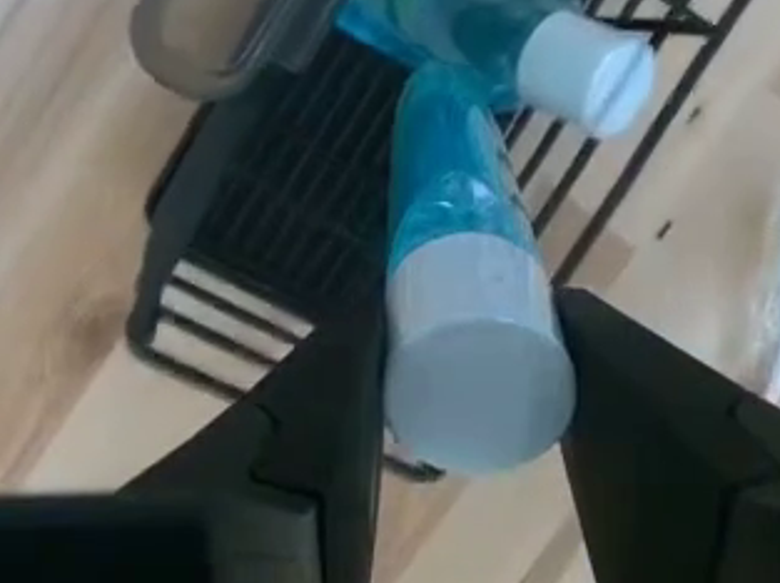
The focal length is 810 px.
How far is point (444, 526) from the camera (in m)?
0.295
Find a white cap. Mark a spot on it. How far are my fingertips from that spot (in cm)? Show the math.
Where the fingertips would meet: at (474, 323), depth: about 11.0 cm
White cap: at (584, 71), depth: about 16.6 cm
Forward = object depth - fingertip depth = 16.6 - 11.0 = 5.6 cm
Right of the fingertips: about 2.8 cm
Down from the fingertips: about -4.2 cm
Total distance = sqrt(forward^2 + right^2 + down^2) = sqrt(5.6^2 + 2.8^2 + (-4.2)^2) = 7.5 cm
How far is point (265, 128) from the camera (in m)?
0.242
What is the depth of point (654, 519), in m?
0.071
